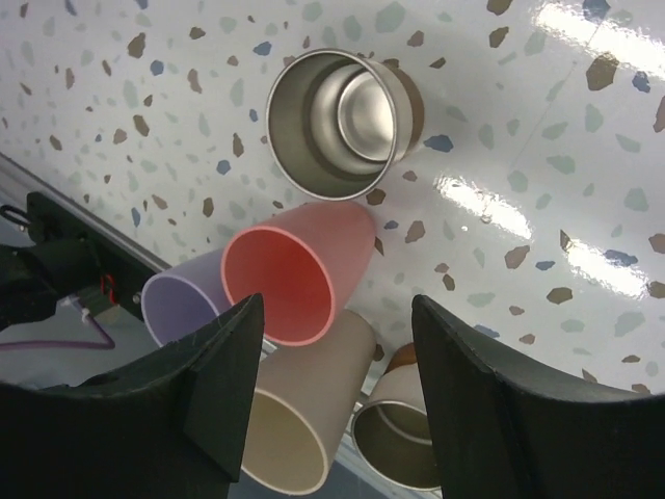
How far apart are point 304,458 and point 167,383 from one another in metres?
0.248

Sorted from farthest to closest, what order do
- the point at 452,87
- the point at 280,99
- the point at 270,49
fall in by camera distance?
1. the point at 270,49
2. the point at 452,87
3. the point at 280,99

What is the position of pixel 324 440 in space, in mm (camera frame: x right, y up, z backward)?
(-10, -111, -244)

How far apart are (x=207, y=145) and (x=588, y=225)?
0.982 ft

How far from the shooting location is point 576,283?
27.1 centimetres

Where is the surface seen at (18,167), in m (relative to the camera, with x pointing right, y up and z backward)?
(-0.382, 0.104, -0.478)

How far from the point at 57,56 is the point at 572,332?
0.510 meters

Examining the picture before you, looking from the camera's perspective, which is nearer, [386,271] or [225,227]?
[386,271]

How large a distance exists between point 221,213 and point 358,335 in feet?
0.548

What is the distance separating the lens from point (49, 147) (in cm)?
44.3

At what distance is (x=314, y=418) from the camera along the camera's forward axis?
0.245 m

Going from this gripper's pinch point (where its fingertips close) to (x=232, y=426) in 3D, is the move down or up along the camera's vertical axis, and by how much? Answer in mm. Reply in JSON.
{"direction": "down", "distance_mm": 27}

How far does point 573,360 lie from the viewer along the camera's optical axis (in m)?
0.292

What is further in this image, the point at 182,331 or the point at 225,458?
the point at 182,331

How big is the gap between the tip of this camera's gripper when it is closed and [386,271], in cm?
18.2

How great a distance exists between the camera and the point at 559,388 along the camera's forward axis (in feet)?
0.217

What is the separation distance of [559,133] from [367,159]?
0.125 meters

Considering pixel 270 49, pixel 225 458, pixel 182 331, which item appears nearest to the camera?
pixel 225 458

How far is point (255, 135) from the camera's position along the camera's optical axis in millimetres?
331

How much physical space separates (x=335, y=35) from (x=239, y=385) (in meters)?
0.248

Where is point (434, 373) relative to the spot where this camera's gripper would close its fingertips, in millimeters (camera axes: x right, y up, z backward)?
(28, -15, 36)

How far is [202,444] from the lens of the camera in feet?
0.273

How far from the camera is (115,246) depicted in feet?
1.471

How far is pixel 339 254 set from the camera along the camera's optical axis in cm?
24.1

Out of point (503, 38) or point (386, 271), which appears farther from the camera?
point (386, 271)

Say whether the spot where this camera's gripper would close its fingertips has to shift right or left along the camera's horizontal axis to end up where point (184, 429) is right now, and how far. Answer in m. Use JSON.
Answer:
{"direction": "left", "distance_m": 0.027}

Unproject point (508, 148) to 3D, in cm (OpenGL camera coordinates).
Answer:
(10.7, 6.8, -25.8)
